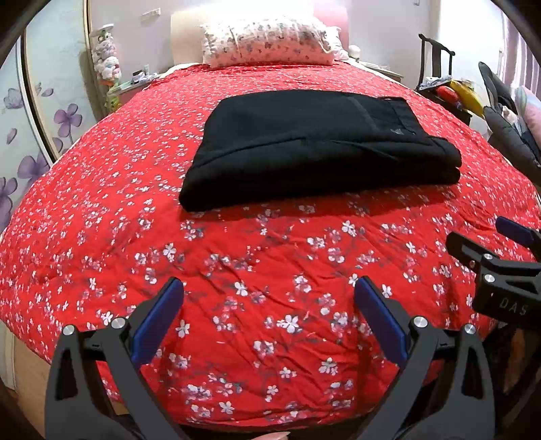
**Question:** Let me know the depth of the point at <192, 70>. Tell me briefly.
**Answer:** The camera is separated from the point at <192, 70> by 98.1cm.

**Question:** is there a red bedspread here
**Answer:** yes

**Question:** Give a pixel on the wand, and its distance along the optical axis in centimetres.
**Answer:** I can't spot any wand.

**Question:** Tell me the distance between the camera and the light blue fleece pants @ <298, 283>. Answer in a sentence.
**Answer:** I'd need a view that shows the light blue fleece pants, and this one doesn't.

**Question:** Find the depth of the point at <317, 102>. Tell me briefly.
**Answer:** Measured from the camera, the point at <317, 102> is 24.3cm away.

